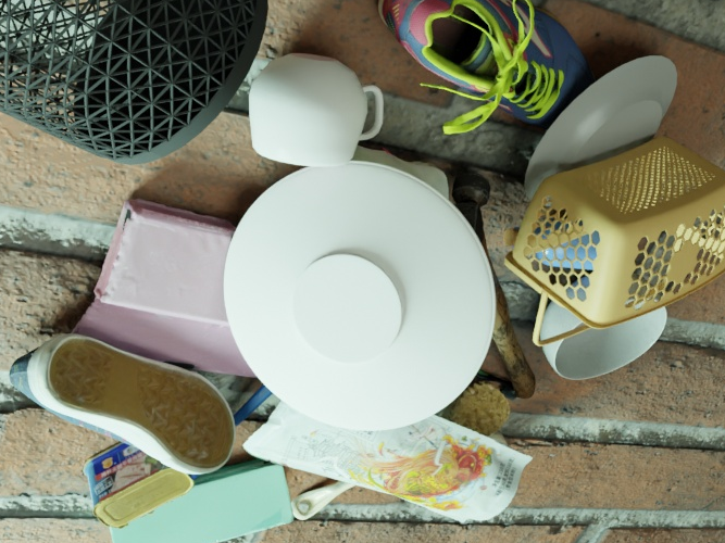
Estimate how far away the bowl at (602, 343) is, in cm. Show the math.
Edge pixels: (535, 322), (664, 329)
True size parallel to the image plane ≈ 13.7 cm
Apparent size = √((664 − 535)² + (329 − 322)²) = 129 px
Focal length ≈ 1000 px
Distance = focal length × true size / apparent size = 1000 × 13.7 / 129 = 106.2 cm
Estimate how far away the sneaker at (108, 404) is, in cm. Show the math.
Edge pixels: (19, 357), (230, 455)
True size parallel to the image plane ≈ 21.1 cm
Apparent size = √((230 − 19)² + (455 − 357)²) = 233 px
Distance = focal length × true size / apparent size = 1000 × 21.1 / 233 = 90.6 cm
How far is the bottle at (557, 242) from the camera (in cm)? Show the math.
Edge pixels: (524, 246), (597, 246)
True size parallel to the image plane ≈ 7.1 cm
Apparent size = 597 − 524 = 73 px
Distance = focal length × true size / apparent size = 1000 × 7.1 / 73 = 97.3 cm
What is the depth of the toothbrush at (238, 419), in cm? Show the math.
Edge pixels: (266, 387), (193, 480)
True size parallel to the image plane ≈ 11.7 cm
Apparent size = √((266 − 193)² + (480 − 387)²) = 118 px
Distance = focal length × true size / apparent size = 1000 × 11.7 / 118 = 99.2 cm
